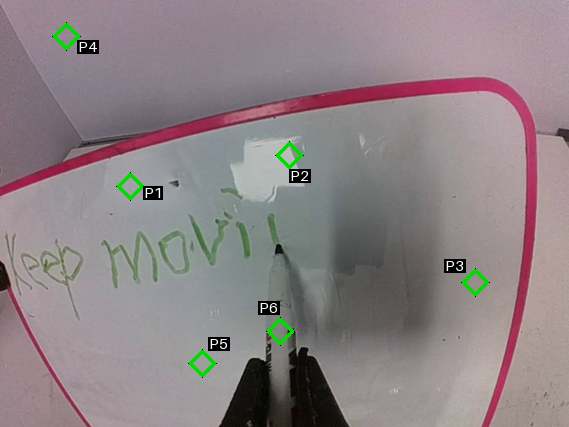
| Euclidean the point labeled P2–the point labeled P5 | 12.8 cm. |
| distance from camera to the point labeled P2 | 13.1 cm. |
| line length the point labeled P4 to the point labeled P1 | 64.3 cm. |
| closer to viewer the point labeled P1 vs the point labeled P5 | The point labeled P1. |
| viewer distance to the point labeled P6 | 10.1 cm. |
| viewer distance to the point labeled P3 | 13.7 cm. |
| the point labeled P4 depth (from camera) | 49.1 cm. |
